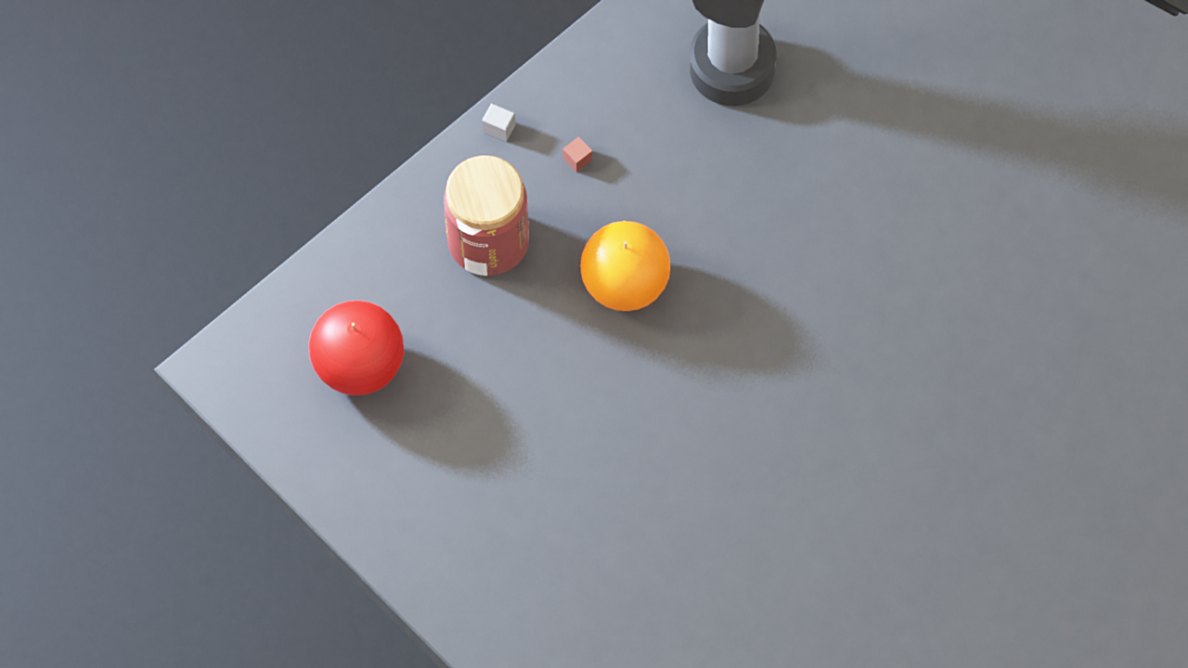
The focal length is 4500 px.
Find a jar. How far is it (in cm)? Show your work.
Position in the image: (486, 215)
Opposite edges: (446, 218), (527, 213)
Size in the image = √((527 - 446)² + (218 - 213)²) = 81 px
Real size ≈ 7.0 cm
Distance = focal length × real size / size in the image = 4500 × 7.0 / 81 = 388.9 cm
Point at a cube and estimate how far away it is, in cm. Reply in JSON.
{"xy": [577, 154], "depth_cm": 397.9}
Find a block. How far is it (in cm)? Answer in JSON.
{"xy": [498, 122], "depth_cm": 398.7}
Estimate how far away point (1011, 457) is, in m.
3.870
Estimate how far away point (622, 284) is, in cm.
387.7
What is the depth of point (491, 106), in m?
3.994
